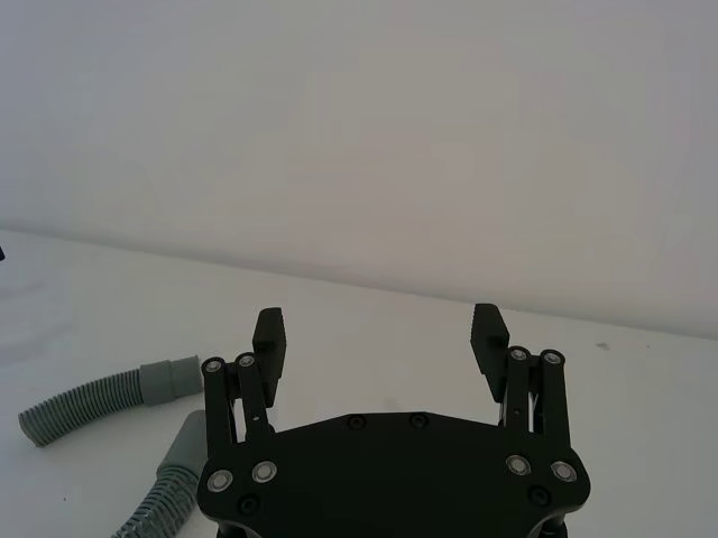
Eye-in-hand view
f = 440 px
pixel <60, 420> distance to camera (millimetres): 272
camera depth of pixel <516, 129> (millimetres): 360
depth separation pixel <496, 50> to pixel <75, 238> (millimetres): 195
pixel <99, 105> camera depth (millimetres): 443
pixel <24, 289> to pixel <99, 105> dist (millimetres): 195
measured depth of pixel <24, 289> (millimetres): 398
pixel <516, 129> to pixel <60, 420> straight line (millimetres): 388
